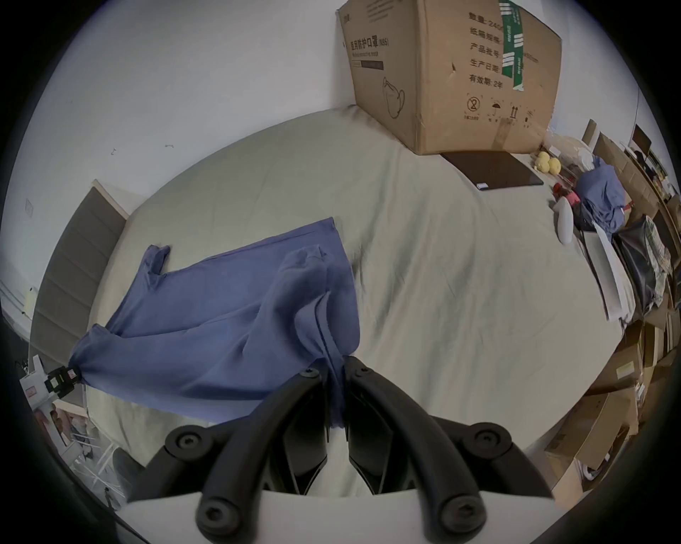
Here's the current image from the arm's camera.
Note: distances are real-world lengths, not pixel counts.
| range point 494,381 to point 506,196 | 362 mm. |
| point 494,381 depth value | 177 mm. |
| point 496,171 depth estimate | 353 mm. |
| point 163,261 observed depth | 386 mm. |
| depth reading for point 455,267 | 258 mm. |
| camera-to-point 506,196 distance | 311 mm. |
